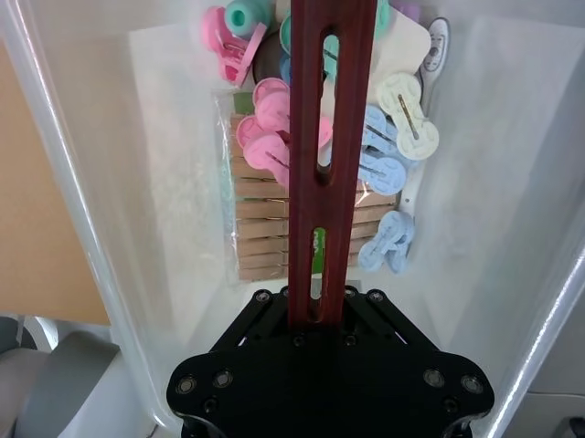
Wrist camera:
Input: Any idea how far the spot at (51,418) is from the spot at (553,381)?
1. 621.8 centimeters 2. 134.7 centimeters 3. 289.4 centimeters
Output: 2
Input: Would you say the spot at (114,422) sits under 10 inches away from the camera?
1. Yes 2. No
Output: 2
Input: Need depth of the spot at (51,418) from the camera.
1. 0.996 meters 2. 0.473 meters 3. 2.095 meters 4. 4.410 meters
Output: 2
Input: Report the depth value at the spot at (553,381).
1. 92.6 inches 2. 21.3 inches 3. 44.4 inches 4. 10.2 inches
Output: 3
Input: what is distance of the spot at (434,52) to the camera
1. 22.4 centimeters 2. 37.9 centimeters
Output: 1
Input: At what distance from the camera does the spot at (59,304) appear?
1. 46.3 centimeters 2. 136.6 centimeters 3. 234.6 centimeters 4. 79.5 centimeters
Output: 1
